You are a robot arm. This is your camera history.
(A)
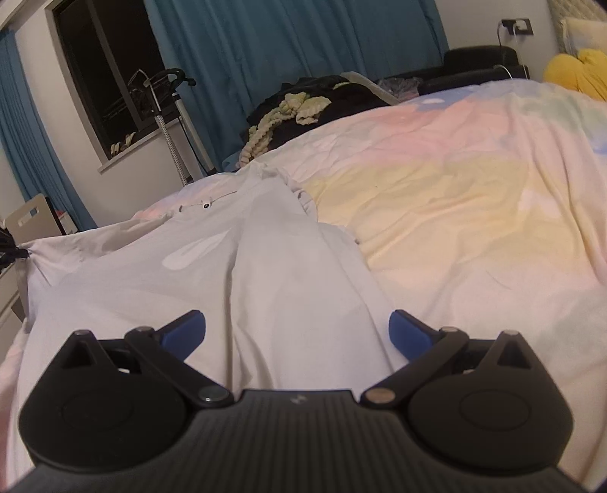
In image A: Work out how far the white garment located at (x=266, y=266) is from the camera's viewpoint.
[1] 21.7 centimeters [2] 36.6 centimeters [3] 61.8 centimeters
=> 1
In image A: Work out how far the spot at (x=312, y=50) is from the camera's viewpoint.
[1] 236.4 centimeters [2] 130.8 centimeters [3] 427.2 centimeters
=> 2
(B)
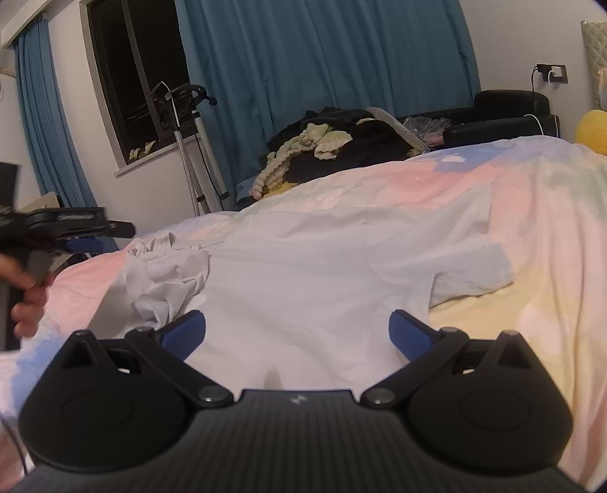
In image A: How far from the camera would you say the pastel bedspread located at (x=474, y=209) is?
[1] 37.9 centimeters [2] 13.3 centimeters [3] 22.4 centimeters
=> 3
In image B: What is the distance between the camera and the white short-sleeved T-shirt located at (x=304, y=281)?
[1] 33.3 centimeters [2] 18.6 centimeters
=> 1
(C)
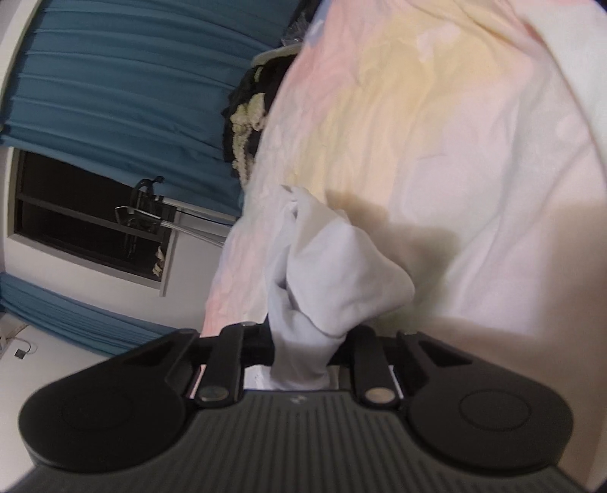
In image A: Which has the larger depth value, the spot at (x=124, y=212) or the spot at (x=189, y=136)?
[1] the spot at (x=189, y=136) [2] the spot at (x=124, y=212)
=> 2
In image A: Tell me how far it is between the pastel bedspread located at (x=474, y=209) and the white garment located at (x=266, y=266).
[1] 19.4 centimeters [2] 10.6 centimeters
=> 1
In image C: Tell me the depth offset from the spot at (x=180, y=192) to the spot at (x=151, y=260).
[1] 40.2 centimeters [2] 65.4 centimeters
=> 1
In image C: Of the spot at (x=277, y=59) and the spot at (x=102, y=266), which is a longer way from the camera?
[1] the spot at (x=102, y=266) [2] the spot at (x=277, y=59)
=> 1
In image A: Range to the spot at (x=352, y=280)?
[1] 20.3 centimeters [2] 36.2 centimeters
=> 1
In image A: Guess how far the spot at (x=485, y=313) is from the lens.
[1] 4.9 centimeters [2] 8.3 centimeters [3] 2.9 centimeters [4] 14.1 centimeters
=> 4
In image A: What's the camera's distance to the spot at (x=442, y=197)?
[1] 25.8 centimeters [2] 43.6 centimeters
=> 1
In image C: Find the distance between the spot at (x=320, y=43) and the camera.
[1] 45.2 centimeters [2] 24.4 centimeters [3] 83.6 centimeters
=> 1
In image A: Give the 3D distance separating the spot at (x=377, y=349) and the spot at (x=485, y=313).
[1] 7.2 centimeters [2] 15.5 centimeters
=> 1
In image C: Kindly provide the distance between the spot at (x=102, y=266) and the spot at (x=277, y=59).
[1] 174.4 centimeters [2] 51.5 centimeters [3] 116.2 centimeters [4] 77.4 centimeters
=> 1
